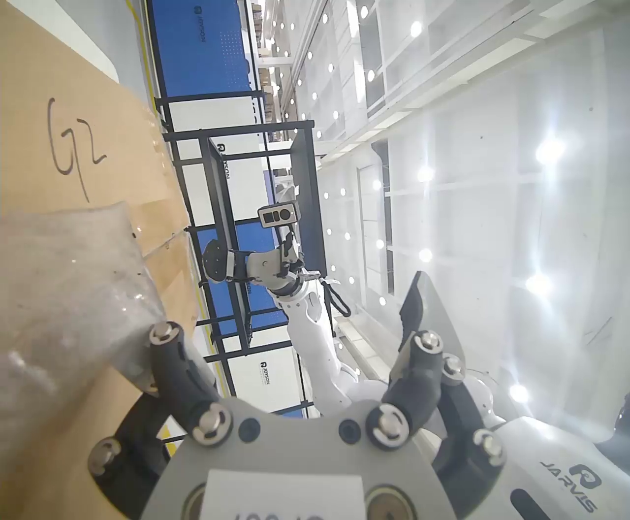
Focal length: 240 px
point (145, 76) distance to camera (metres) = 2.23
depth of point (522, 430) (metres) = 0.33
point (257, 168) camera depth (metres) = 2.87
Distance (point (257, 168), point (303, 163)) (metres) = 2.25
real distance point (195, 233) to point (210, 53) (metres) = 1.95
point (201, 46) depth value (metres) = 2.35
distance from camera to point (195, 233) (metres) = 2.79
